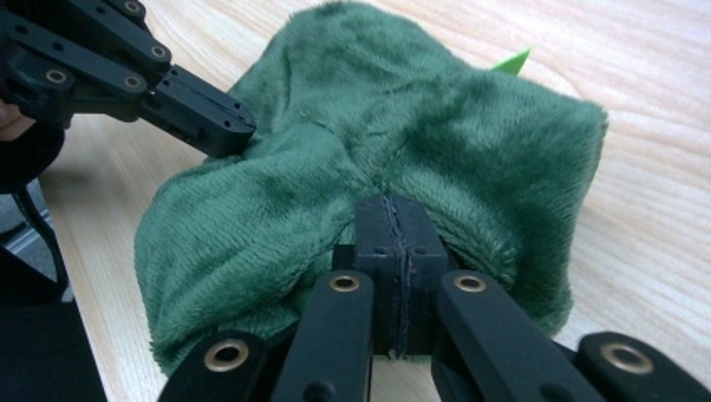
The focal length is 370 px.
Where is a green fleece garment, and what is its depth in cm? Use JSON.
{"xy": [386, 119], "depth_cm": 12.3}
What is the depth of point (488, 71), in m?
0.116
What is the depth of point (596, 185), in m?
0.151
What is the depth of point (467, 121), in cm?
11.4
